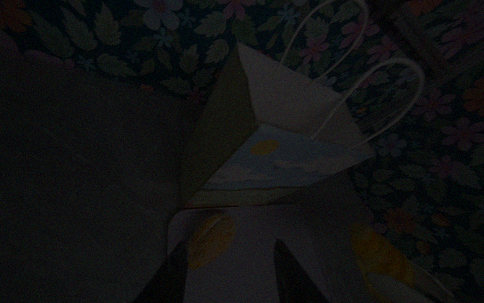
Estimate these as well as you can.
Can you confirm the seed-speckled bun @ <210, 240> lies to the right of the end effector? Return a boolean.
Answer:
False
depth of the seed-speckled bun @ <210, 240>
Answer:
Approximately 289 millimetres.
